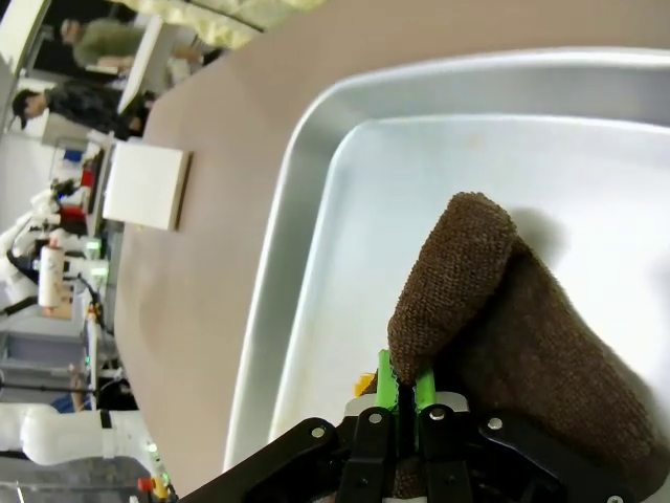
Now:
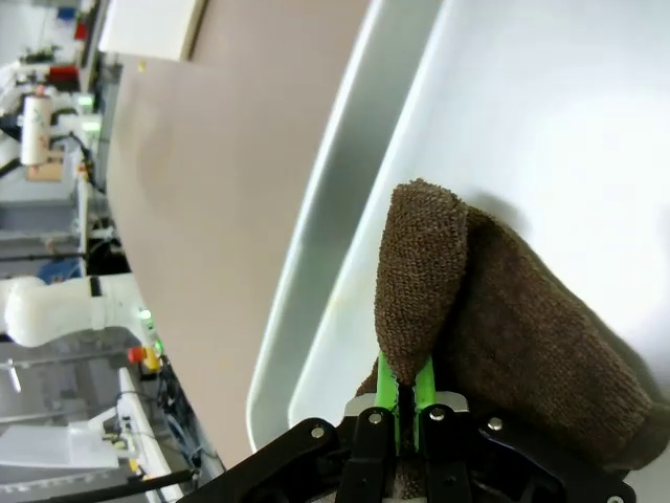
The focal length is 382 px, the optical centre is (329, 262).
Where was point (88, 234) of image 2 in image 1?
[98, 372]
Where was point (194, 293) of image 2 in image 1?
[186, 422]
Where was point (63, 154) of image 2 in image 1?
[72, 294]
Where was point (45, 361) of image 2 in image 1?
[54, 487]
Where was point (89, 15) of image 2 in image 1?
[94, 161]
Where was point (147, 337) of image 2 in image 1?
[155, 469]
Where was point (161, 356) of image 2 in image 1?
[169, 486]
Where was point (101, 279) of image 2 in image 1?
[111, 413]
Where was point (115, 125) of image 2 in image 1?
[120, 277]
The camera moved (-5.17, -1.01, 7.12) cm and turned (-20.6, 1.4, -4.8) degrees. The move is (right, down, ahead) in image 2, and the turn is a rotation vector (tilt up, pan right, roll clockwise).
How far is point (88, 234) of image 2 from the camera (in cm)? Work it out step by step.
Same point in image 1: (98, 372)
Lens distortion: too large to triangulate
Depth by eye: about 192.3 cm
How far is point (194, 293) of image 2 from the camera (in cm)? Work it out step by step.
Same point in image 1: (186, 422)
Lens distortion: too large to triangulate
Depth by eye: about 34.9 cm
